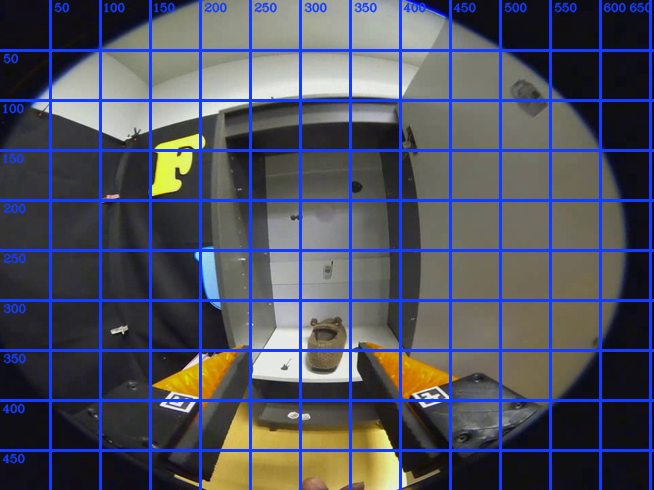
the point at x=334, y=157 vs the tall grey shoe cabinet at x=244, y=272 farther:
the point at x=334, y=157
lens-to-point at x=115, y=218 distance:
0.594 m
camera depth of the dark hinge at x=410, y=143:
0.353 m
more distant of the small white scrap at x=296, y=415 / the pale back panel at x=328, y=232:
the pale back panel
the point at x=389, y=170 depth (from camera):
0.539 m
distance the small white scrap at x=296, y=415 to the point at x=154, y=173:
1.096 m
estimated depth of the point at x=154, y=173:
0.682 m
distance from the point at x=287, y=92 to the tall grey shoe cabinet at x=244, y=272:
0.974 m
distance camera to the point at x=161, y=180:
0.692 m
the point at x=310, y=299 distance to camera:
0.640 m
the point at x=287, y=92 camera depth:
0.811 m
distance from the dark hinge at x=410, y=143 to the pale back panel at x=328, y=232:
0.359 m
